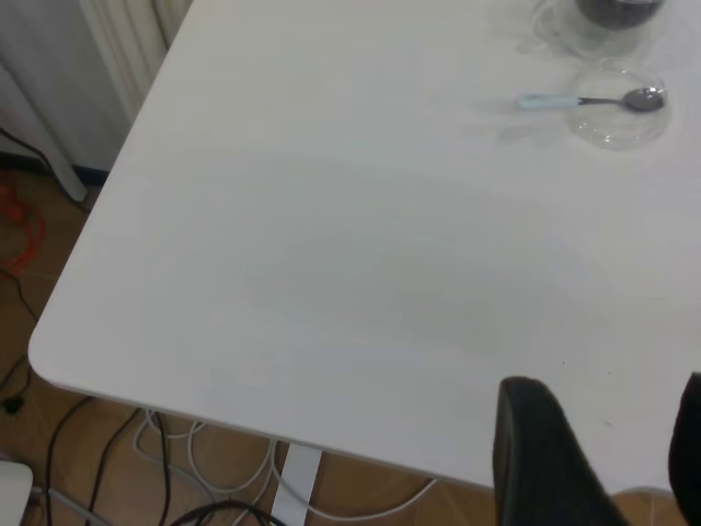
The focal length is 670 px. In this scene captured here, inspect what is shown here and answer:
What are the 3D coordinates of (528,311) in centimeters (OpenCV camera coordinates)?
(12.7, 3.1, 50.1)

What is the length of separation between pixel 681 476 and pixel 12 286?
1624 millimetres

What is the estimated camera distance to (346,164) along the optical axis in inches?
22.15

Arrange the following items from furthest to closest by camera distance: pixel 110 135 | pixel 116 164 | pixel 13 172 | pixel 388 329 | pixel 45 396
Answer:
pixel 13 172 > pixel 45 396 > pixel 110 135 > pixel 116 164 > pixel 388 329

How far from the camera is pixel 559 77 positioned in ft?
1.95

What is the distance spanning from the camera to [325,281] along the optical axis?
51.8 cm

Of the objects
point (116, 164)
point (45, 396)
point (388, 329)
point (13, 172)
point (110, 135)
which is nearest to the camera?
point (388, 329)

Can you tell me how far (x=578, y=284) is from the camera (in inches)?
20.06

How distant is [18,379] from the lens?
4.697ft

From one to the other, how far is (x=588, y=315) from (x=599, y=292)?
21 mm

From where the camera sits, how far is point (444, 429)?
1.533ft

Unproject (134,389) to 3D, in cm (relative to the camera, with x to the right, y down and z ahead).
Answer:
(-16.1, 8.6, 48.6)

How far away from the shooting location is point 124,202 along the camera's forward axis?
0.55 m

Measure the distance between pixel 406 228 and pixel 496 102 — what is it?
0.482 ft

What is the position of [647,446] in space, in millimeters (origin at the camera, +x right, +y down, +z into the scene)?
(196, 119, 458)

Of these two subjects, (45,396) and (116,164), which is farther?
(45,396)

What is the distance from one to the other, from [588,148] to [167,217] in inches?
13.84

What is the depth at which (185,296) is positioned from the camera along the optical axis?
1.692 ft

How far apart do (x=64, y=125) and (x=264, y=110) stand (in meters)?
0.83

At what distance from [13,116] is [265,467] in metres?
0.81

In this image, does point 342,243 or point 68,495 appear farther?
point 68,495

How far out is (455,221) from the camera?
0.54 meters

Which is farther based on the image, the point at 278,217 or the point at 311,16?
the point at 311,16
